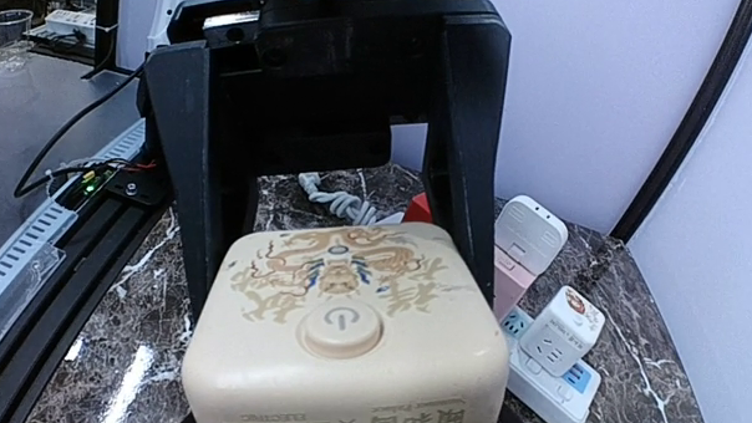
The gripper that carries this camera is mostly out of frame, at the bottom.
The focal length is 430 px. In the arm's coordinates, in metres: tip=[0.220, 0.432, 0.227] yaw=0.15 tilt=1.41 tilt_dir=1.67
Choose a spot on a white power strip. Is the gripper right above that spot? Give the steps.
White power strip: pixel (562, 399)
Spot straight below the gripper: (354, 417)
Offset right in the image ≈ 0.253 m
Offset up in the image ≈ 0.120 m
Image right, in the arm's axes = (cos(yaw), sin(yaw)) = (cos(0.15), sin(0.15)) = (0.989, 0.149)
Image up, in the arm's axes = (-sin(yaw), cos(yaw)) = (-0.149, 0.989)
Move = offset right * image right + offset up * image up = 0.253 * (0.989, 0.149) + 0.120 * (-0.149, 0.989) = (0.232, 0.156) m
Goal = tip + move = (0.220, 0.432) + (0.232, 0.156) = (0.452, 0.588) m
Length of the move = sqrt(0.232^2 + 0.156^2) = 0.280 m
Lined up (within 0.02 m)? 0.280 >= 0.02, so no
